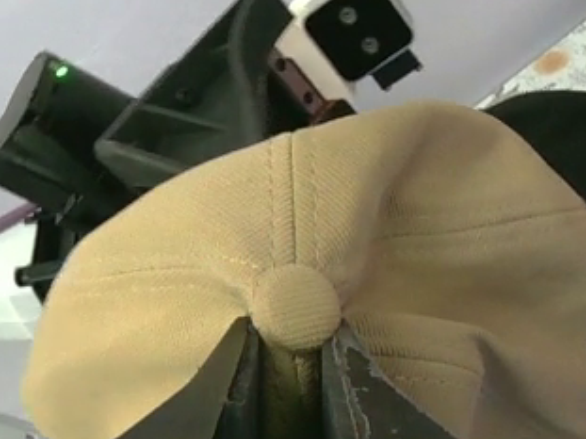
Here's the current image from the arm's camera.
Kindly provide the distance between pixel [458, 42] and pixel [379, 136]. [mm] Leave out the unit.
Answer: 788
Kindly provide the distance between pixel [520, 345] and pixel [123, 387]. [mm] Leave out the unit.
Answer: 91
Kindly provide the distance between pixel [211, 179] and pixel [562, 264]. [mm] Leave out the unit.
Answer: 88
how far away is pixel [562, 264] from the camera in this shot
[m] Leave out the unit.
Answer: 0.179
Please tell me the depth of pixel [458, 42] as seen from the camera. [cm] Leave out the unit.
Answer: 90.1
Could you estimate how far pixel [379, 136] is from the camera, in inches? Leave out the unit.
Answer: 6.3
